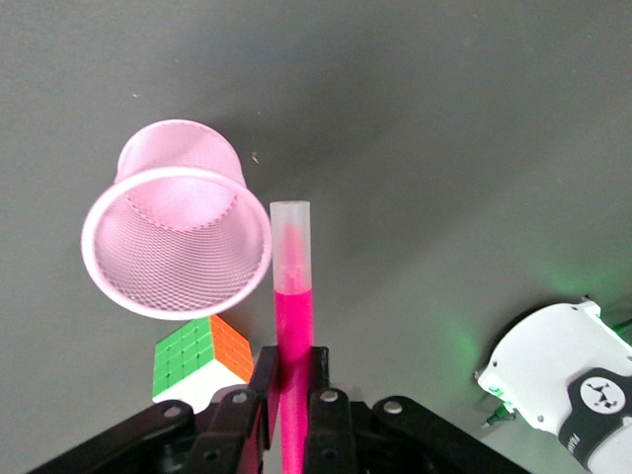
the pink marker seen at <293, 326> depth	14.7 centimetres.
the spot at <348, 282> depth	36.5 centimetres.
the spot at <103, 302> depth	29.8 centimetres.
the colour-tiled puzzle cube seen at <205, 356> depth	29.3 centimetres.
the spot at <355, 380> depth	44.9 centimetres.
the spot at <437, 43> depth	27.1 centimetres.
